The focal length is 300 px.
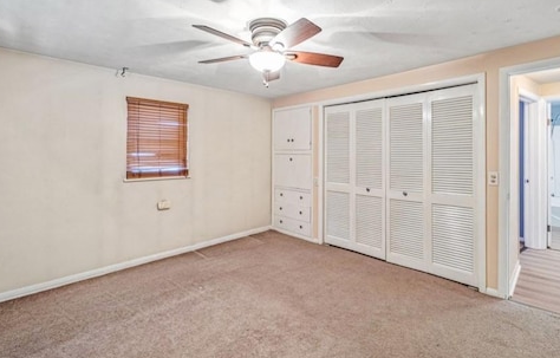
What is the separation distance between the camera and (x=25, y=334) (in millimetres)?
2384

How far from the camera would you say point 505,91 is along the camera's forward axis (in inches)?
105

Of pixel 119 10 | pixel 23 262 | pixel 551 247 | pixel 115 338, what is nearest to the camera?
pixel 119 10

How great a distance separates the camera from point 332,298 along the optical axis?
287 centimetres

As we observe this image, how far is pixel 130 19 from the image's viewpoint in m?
2.09

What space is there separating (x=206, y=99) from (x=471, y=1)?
336cm

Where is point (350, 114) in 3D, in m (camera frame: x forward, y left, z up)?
(4.05, -0.98, 0.91)

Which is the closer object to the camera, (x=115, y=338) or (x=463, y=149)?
(x=115, y=338)

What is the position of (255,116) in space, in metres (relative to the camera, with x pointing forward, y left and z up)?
(4.93, 0.40, 1.06)

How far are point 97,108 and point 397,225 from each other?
373 centimetres

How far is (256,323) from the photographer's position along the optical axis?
2491 mm

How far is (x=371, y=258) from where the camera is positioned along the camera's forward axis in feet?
12.8

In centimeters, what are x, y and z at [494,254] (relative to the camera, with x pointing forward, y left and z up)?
(286, -204, -71)

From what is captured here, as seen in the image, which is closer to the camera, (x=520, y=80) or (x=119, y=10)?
(x=119, y=10)

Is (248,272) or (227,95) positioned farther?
(227,95)

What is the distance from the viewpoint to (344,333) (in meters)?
2.32

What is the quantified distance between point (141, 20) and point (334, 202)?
324 cm

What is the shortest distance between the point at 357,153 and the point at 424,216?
116 centimetres

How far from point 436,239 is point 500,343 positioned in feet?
4.08

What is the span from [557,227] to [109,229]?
23.3 ft

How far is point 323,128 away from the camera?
173 inches

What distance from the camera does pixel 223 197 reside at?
181 inches

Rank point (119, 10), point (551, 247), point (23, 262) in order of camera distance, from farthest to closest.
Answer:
1. point (551, 247)
2. point (23, 262)
3. point (119, 10)
